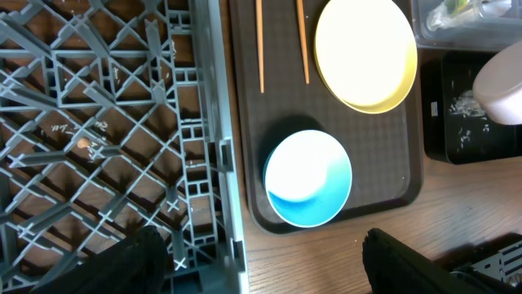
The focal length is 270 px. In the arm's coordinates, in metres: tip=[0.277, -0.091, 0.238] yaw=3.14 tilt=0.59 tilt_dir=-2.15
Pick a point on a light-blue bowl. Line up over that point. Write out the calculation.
Light-blue bowl: at (307, 175)
Spot straight below the gripper: (194, 181)
Error right in the image ≈ 0.154 m
Error up in the image ≈ 0.004 m
Image right, in the arm's axes = (cos(yaw), sin(yaw)) = (cos(3.14), sin(3.14)) = (-1.000, 0.002)
Image up, in the arm's axes = (-sin(yaw), cos(yaw)) = (-0.002, -1.000)
Move = error right · image right + error up · image up = 0.154 · (-1.000, 0.002) + 0.004 · (-0.002, -1.000) = (-0.154, -0.004) m
Goal = tip + move = (0.277, -0.091) + (-0.154, -0.004) = (0.123, -0.095) m
Length of the move = √((-0.154)² + (-0.004)²) = 0.154 m
Already lined up (within 0.02 m)? 0.154 ≥ 0.02, so no
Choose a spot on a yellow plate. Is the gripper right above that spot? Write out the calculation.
Yellow plate: at (364, 40)
Spot straight below the gripper: (194, 181)
Error right in the image ≈ 0.252 m
Error up in the image ≈ 0.209 m
Image right, in the arm's axes = (cos(yaw), sin(yaw)) = (cos(3.14), sin(3.14)) = (-1.000, 0.002)
Image up, in the arm's axes = (-sin(yaw), cos(yaw)) = (-0.002, -1.000)
Move = error right · image right + error up · image up = 0.252 · (-1.000, 0.002) + 0.209 · (-0.002, -1.000) = (-0.252, -0.208) m
Goal = tip + move = (0.277, -0.091) + (-0.252, -0.208) = (0.025, -0.299) m
Length of the move = √((-0.252)² + (-0.208)²) = 0.327 m
Lined up (within 0.02 m)? 0.327 ≥ 0.02, so no
